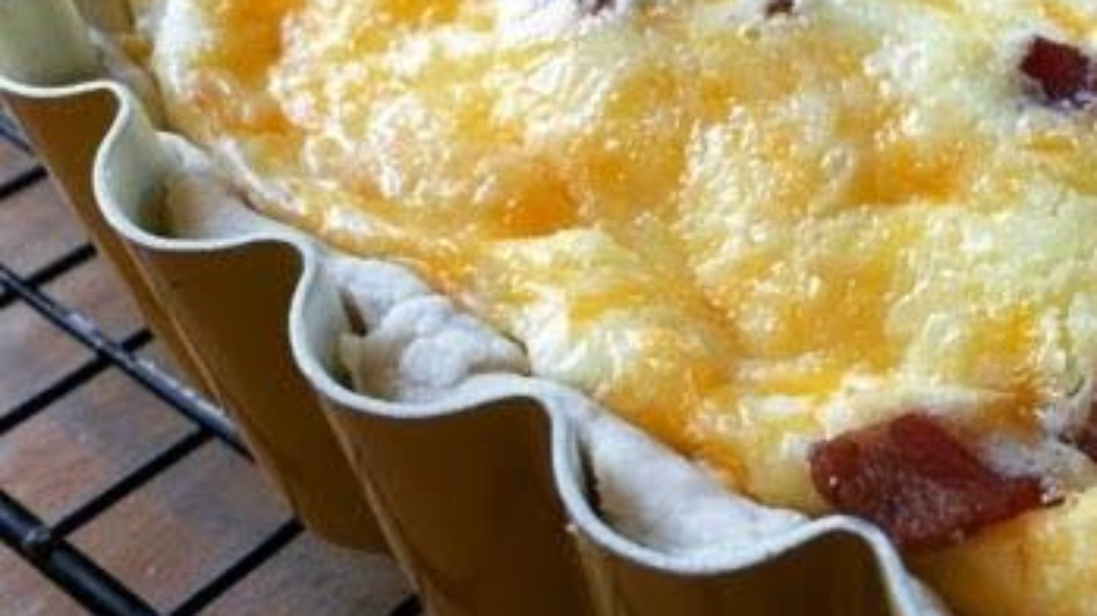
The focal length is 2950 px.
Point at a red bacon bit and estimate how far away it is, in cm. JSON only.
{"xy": [919, 482], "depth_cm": 26.8}
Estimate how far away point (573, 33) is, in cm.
30.9
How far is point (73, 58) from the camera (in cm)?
31.4
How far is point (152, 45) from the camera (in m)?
0.324
